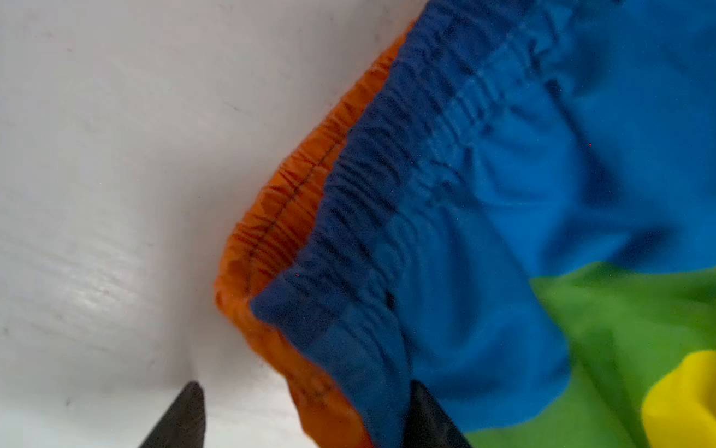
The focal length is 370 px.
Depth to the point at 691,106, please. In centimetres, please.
The point at 691,106 lies at roughly 10.6 cm from the camera.

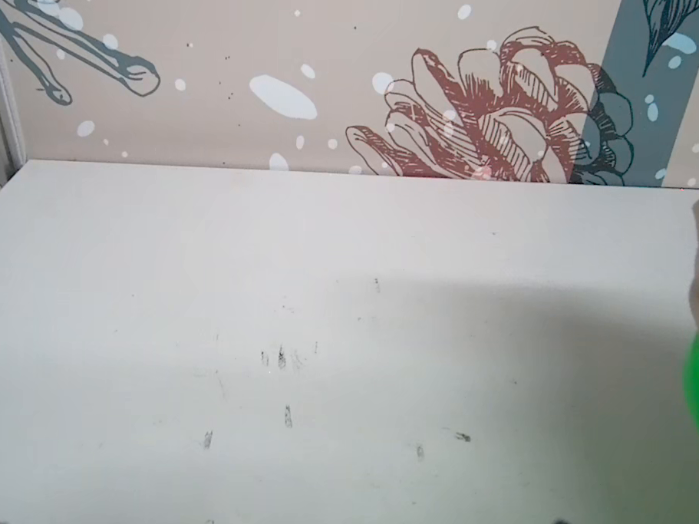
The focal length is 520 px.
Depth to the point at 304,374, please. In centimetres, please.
The point at 304,374 lies at roughly 27.7 cm from the camera.

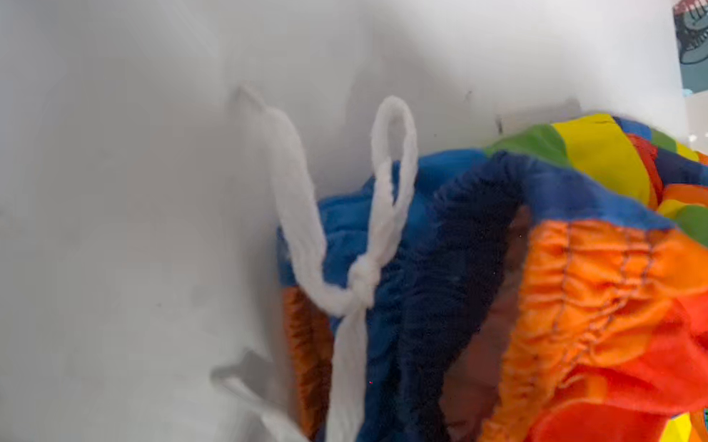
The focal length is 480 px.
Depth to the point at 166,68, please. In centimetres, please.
The point at 166,68 lies at roughly 9.7 cm from the camera.

